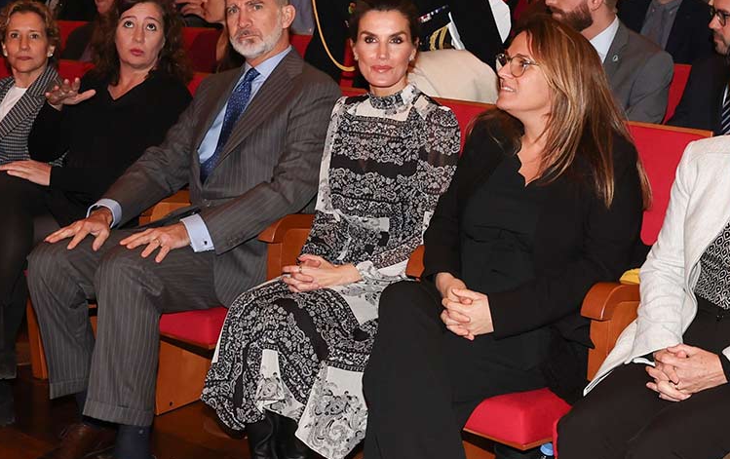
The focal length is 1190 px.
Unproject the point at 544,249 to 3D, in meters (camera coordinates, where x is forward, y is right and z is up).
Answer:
(2.63, 0.39, -0.05)

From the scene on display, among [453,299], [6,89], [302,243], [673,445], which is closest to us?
[673,445]

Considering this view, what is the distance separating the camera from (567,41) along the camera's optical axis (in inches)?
104

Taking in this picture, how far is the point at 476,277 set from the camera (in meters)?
2.73

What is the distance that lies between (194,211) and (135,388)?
0.55 meters

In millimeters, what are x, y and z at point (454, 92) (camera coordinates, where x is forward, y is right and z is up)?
(3387, 254, 389)

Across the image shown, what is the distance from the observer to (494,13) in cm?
386

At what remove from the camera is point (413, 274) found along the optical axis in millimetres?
2821

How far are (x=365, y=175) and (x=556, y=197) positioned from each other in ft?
1.73

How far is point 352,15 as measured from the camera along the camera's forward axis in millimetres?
3001

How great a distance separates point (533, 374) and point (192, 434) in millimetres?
1212

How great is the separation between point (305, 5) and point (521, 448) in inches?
129

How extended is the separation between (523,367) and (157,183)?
1.32m

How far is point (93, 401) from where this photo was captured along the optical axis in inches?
116

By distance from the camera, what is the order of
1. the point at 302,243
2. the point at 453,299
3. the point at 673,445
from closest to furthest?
the point at 673,445 < the point at 453,299 < the point at 302,243

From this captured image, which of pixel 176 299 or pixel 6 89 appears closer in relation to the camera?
pixel 176 299

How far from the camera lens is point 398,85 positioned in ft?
9.68

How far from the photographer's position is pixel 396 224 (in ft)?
9.68

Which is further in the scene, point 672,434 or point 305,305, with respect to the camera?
point 305,305

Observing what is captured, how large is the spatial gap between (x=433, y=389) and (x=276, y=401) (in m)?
0.42

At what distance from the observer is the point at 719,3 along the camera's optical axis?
3.32 metres

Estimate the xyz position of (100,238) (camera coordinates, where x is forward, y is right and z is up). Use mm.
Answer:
(3176, -706, -23)

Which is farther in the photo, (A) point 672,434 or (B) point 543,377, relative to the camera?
(B) point 543,377
